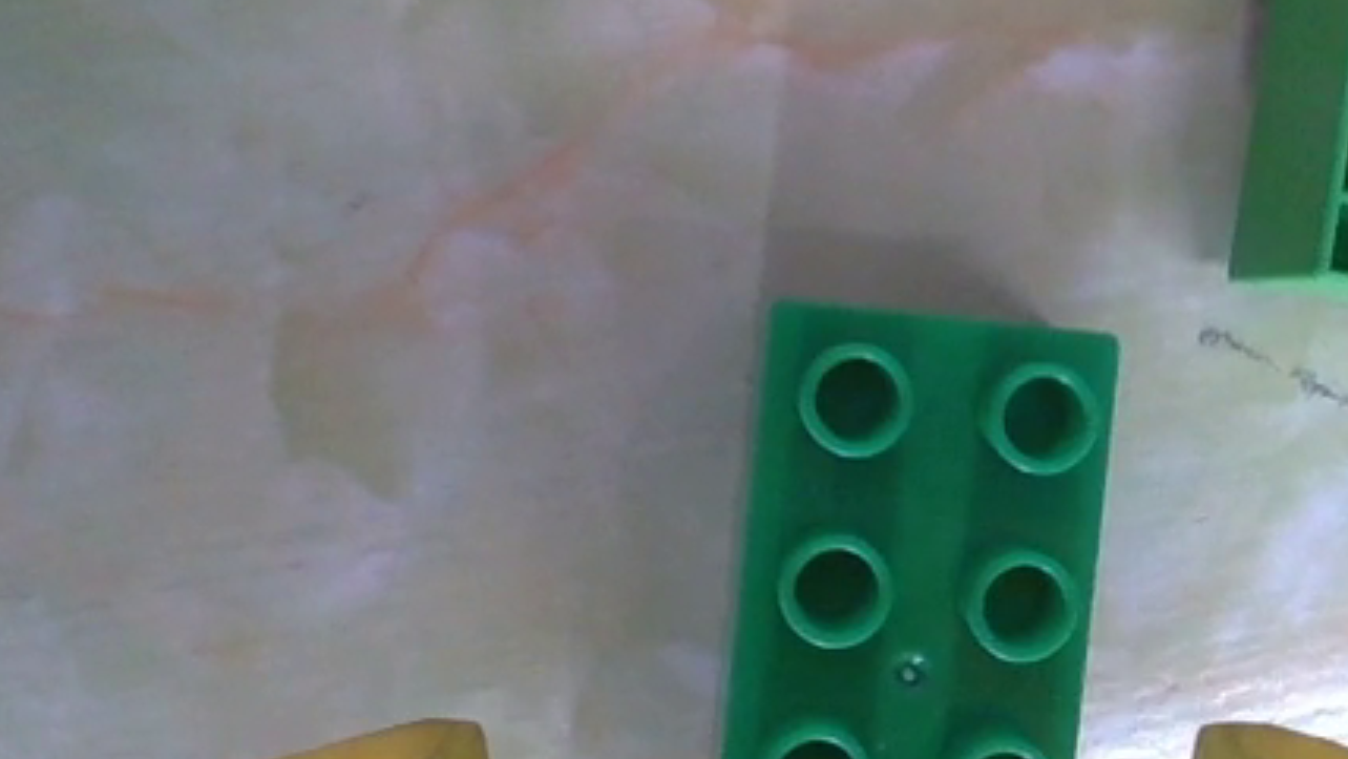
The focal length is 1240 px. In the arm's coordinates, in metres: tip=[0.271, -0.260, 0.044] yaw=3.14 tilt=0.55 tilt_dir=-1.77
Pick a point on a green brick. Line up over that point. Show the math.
Green brick: pixel (911, 653)
Spot straight below the gripper: (820, 668)
Offset right in the image ~ 0.008 m
Offset up in the image ~ 0.001 m
Image right, in the arm's axes = (cos(yaw), sin(yaw)) = (cos(3.14), sin(3.14)) = (-1.000, 0.002)
Image up, in the arm's axes = (-sin(yaw), cos(yaw)) = (-0.002, -1.000)
Move = offset right * image right + offset up * image up = 0.008 * (-1.000, 0.002) + 0.001 * (-0.002, -1.000) = (-0.008, -0.001) m
New position = tip + move = (0.271, -0.260) + (-0.008, -0.001) = (0.263, -0.261) m
Distance to move = sqrt((-0.008)**2 + (-0.001)**2) = 0.008 m
Lined up before the move (within 0.02 m)? 0.008 < 0.02, so yes
